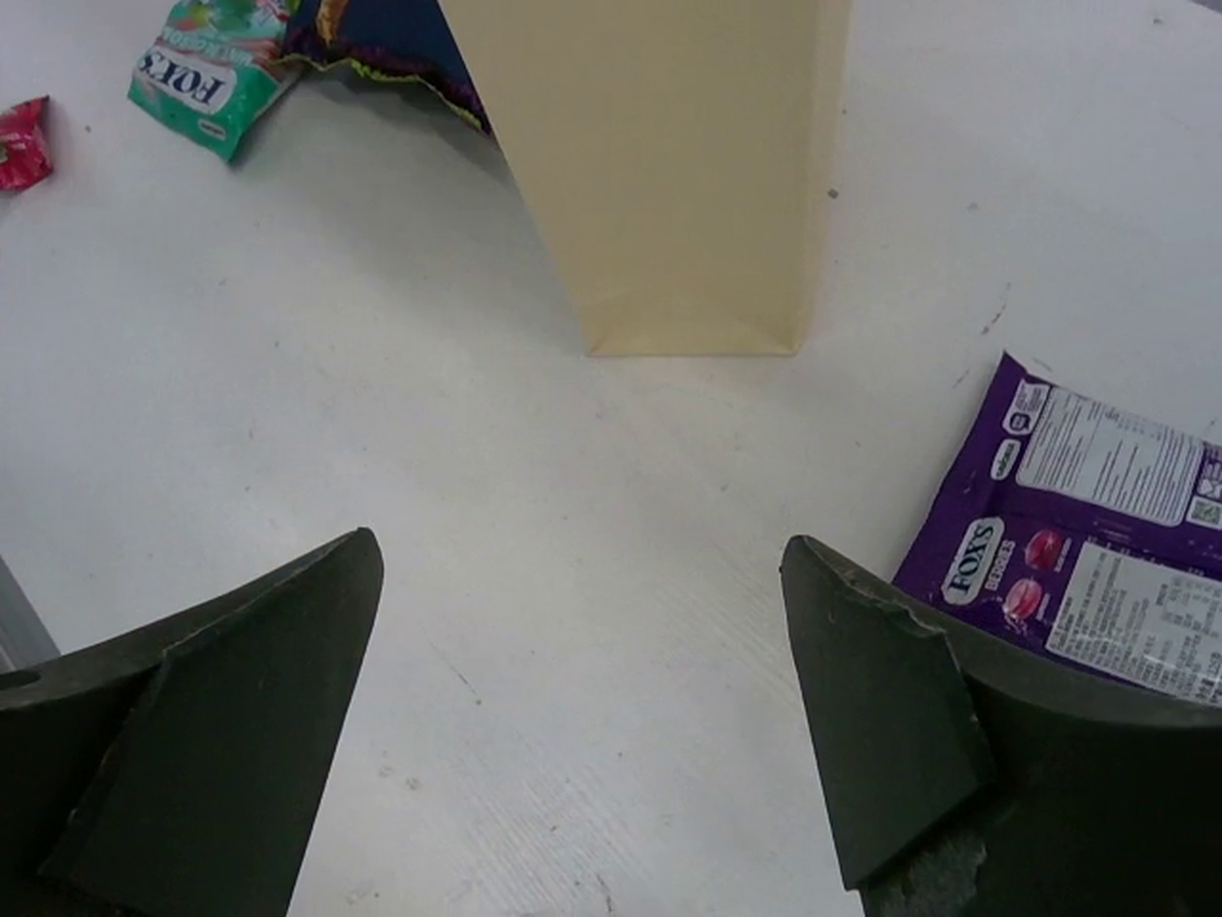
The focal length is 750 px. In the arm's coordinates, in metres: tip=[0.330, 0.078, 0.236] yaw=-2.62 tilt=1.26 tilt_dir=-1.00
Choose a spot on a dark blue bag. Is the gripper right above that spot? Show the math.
Dark blue bag: pixel (392, 37)
Going straight down, the gripper lands at: (667, 672)
Gap right in the picture: about -0.148 m
Gap up in the picture: about 0.351 m
Picture right, in the arm's axes = (cos(yaw), sin(yaw)) = (cos(-2.62), sin(-2.62)) = (-0.867, -0.498)
Picture up, in the arm's axes = (-sin(yaw), cos(yaw)) = (0.498, -0.867)
Move = gap right * picture right + gap up * picture up = -0.148 * (-0.867, -0.498) + 0.351 * (0.498, -0.867) = (0.303, -0.231) m
Target = tip + move = (0.330, 0.078) + (0.303, -0.231) = (0.633, -0.153) m
Distance to move = sqrt(0.303^2 + (-0.231)^2) = 0.381 m
Lined up (within 0.02 m)? 0.381 >= 0.02, so no
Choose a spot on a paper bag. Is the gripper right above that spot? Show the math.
Paper bag: pixel (659, 172)
Going straight down, the gripper lands at: (667, 672)
Gap right in the picture: about 0.012 m
Gap up in the picture: about 0.157 m
Picture right, in the arm's axes = (cos(yaw), sin(yaw)) = (cos(-2.62), sin(-2.62)) = (-0.867, -0.498)
Picture up, in the arm's axes = (-sin(yaw), cos(yaw)) = (0.498, -0.867)
Move = gap right * picture right + gap up * picture up = 0.012 * (-0.867, -0.498) + 0.157 * (0.498, -0.867) = (0.068, -0.142) m
Target = tip + move = (0.330, 0.078) + (0.068, -0.142) = (0.398, -0.064) m
Distance to move = sqrt(0.068^2 + (-0.142)^2) = 0.157 m
Lined up (within 0.02 m)? 0.157 >= 0.02, so no
